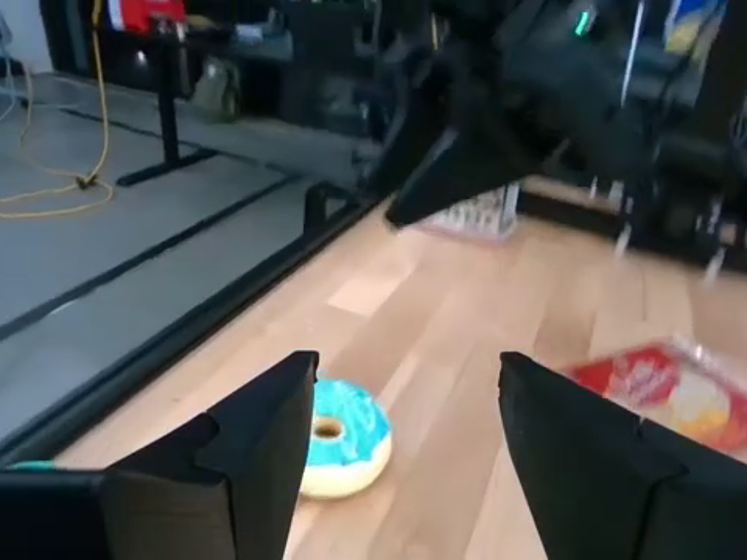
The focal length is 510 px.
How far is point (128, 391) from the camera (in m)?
0.350
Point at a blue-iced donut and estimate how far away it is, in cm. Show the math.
Location: (350, 428)
Edge pixels: (341, 496), (357, 386)
Apparent size = sqrt((357 - 341)**2 + (496 - 386)**2) = 111 px
Physical size ~ 7.3 cm
Distance = focal length * physical size / apparent size = 510 * 7.3 / 111 = 33.5 cm
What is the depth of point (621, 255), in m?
0.636
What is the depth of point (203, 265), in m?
2.118
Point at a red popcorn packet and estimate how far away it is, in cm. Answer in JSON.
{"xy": [659, 378], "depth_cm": 40.8}
